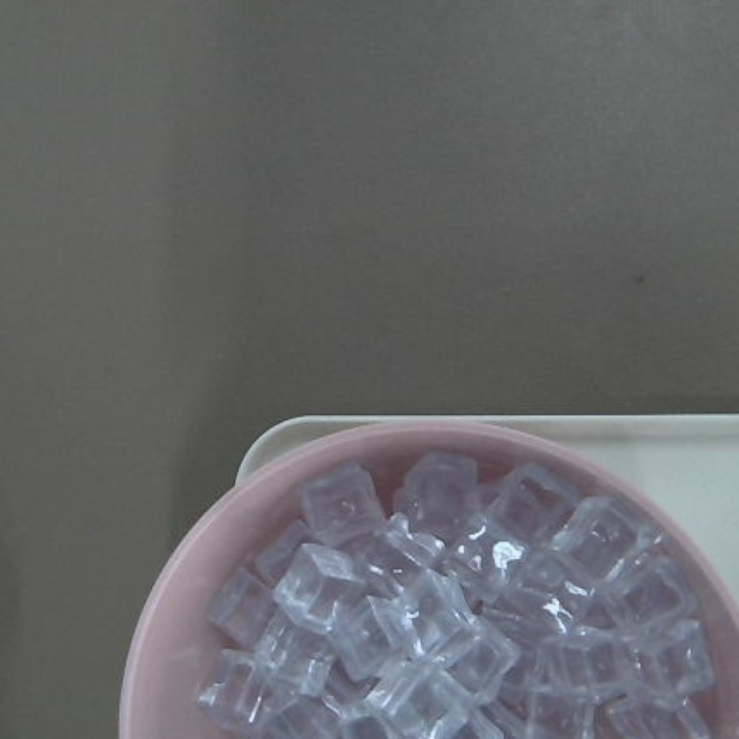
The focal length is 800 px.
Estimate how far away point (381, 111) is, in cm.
35.4
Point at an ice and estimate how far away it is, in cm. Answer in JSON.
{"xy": [322, 584], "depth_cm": 27.9}
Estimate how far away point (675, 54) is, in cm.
33.4
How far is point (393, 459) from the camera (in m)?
0.287
